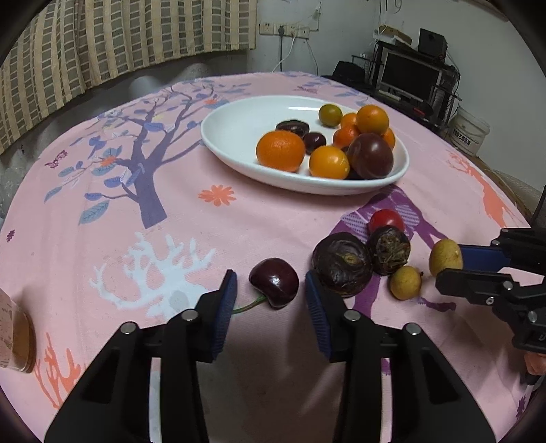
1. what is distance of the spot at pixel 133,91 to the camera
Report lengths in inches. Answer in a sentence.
Looking through the camera, the spot at pixel 133,91 is about 26.0 in away.
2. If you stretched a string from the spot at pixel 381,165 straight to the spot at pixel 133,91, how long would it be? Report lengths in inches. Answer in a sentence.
distance from the spot at pixel 381,165 to the spot at pixel 133,91 is roughly 40.9 in
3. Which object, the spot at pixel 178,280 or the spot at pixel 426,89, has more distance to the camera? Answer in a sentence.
Comparing the spot at pixel 426,89 and the spot at pixel 178,280, the more distant object is the spot at pixel 426,89.
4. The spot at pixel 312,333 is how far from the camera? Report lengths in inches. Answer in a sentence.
From the viewpoint of this photo, the spot at pixel 312,333 is 4.4 in away.
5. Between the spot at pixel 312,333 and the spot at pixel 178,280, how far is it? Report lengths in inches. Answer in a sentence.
The distance of the spot at pixel 178,280 from the spot at pixel 312,333 is about 3.7 in.
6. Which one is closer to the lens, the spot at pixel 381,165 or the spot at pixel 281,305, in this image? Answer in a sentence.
Of the spot at pixel 381,165 and the spot at pixel 281,305, nearest the camera position is the spot at pixel 281,305.
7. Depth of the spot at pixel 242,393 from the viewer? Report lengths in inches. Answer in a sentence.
The spot at pixel 242,393 has a depth from the camera of 3.4 in.
